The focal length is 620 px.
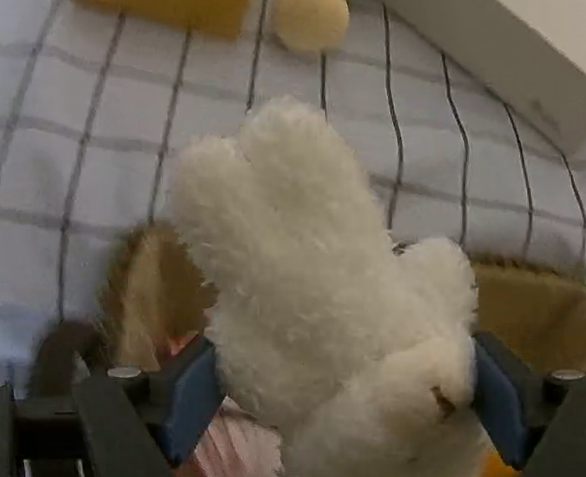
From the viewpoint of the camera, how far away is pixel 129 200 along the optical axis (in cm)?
24.5

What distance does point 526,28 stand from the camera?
0.285 metres

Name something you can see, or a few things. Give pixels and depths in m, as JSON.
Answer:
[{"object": "white plush toy", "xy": [321, 289], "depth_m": 0.135}]

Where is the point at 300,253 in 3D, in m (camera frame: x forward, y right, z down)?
(0.138, 0.002, 0.003)

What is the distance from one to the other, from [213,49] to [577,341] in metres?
0.232

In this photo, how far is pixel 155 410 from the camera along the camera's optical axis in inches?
4.05

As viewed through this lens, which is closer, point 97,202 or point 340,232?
point 340,232

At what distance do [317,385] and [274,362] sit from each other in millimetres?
11

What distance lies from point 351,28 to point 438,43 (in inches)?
1.98

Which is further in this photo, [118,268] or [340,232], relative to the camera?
[118,268]

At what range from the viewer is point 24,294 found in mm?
229

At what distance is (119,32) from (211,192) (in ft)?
0.593

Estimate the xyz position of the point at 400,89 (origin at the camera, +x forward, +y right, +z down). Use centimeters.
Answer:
(31.2, 5.5, -7.7)

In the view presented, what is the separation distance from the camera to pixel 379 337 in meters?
0.132

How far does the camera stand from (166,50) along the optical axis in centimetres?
28.7

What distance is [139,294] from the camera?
216mm

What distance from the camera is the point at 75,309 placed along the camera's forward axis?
232mm

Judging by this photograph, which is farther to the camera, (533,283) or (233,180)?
(533,283)
